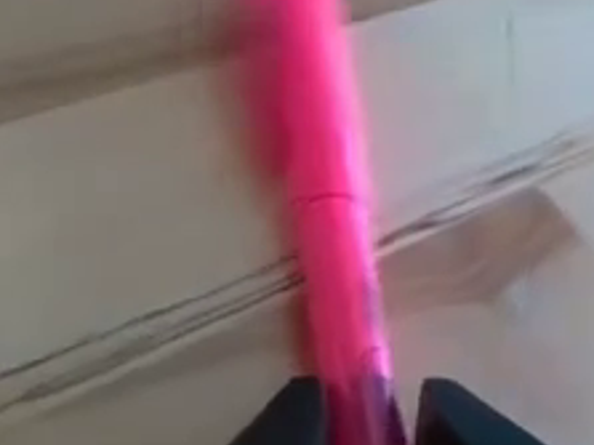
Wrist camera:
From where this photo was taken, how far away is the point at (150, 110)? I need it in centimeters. approximately 10.2 cm
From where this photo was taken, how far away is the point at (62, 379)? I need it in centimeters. approximately 8.2 cm
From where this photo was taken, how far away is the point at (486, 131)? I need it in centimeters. approximately 11.6 cm
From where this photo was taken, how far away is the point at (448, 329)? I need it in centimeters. approximately 9.7 cm
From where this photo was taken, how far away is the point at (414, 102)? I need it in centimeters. approximately 11.4 cm
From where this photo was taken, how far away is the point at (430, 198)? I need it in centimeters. approximately 10.6 cm
